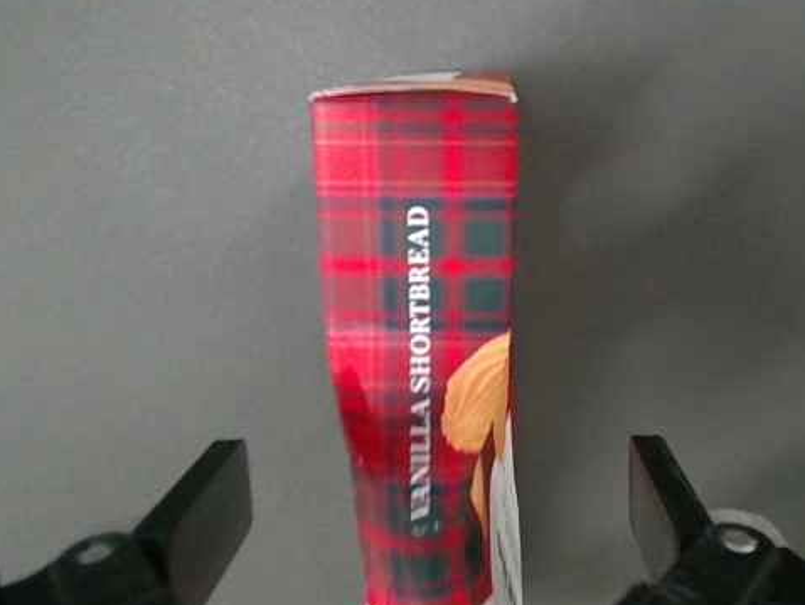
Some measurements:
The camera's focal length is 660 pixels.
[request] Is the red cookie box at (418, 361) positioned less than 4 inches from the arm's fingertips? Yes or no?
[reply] yes
